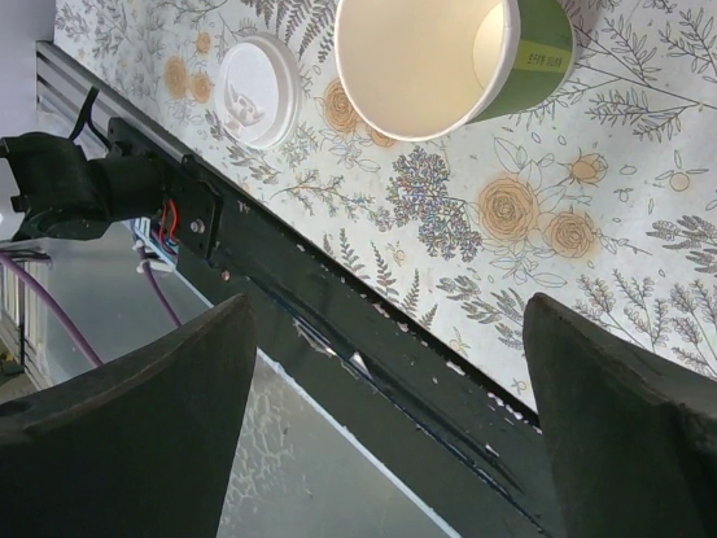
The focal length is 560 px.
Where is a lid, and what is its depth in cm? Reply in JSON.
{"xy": [258, 103], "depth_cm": 44.5}
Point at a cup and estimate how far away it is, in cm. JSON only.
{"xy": [457, 48], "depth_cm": 31.1}
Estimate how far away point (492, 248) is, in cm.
35.4
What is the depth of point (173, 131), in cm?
54.9
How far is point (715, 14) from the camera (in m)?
0.259
